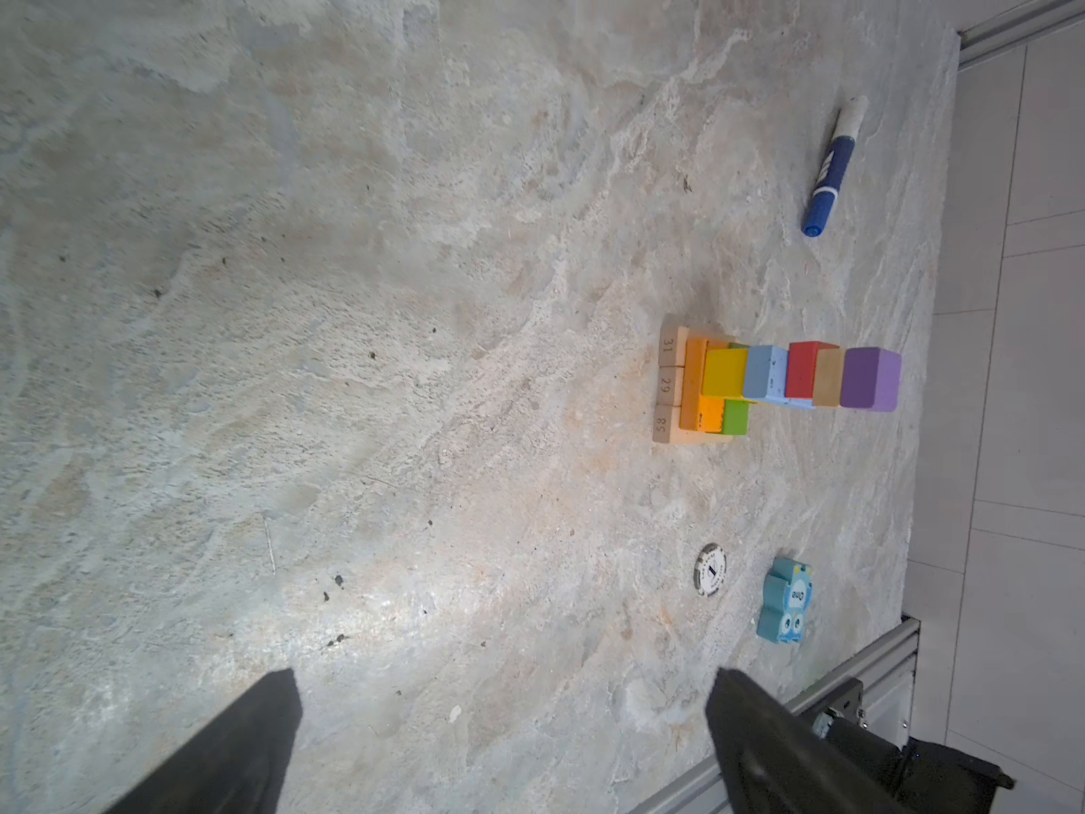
[request] Poking the green block at (727, 431) so it moves away from the image's vertical centre line: right or left side?
[reply] left
[request] If this scene were split into depth-ordered layers for compositing, would the layer for the purple cube at (873, 365) sit below the layer for the blue marker pen at (854, 111)?
[reply] no
[request] At a constant speed, which of the blue marker pen at (854, 111) or the purple cube at (873, 365) would the camera reach sooner if heading straight for it?
[reply] the purple cube
